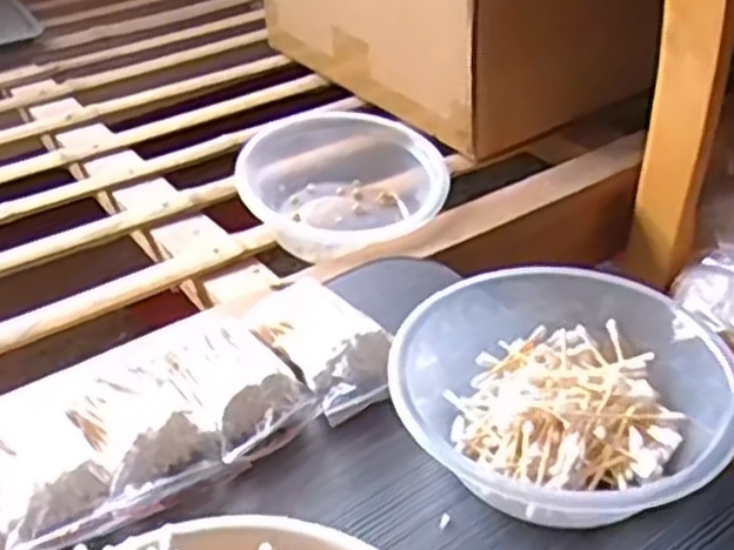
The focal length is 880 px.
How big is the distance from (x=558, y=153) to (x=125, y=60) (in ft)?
1.698

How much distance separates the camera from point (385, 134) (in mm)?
745

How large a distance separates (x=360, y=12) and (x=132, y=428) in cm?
53.3

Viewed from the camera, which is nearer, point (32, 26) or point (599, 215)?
point (599, 215)

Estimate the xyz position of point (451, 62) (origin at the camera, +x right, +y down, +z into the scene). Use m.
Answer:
(0.074, -0.187, 0.782)

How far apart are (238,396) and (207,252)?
0.259 m

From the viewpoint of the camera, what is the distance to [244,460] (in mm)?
466

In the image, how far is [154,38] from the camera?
1.072m

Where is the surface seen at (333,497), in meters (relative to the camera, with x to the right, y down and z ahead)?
(-0.018, 0.118, 0.466)

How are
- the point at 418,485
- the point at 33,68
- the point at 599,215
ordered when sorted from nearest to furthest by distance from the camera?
the point at 418,485 → the point at 599,215 → the point at 33,68

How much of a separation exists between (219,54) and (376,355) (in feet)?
2.163

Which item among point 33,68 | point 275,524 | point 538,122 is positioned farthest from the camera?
point 33,68

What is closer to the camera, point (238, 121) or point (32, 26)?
point (238, 121)

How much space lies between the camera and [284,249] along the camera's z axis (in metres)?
0.714

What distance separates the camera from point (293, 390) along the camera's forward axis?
0.492m

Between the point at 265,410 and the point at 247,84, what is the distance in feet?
2.036

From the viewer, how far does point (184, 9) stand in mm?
1190

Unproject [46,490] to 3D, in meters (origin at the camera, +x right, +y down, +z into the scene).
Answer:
(-0.156, 0.105, 0.425)

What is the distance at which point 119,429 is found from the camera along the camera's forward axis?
18.41 inches

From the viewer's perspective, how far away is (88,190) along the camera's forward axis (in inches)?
32.42

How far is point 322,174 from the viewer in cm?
77.3

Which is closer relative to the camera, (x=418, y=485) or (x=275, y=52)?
(x=418, y=485)

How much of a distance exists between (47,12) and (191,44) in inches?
8.29
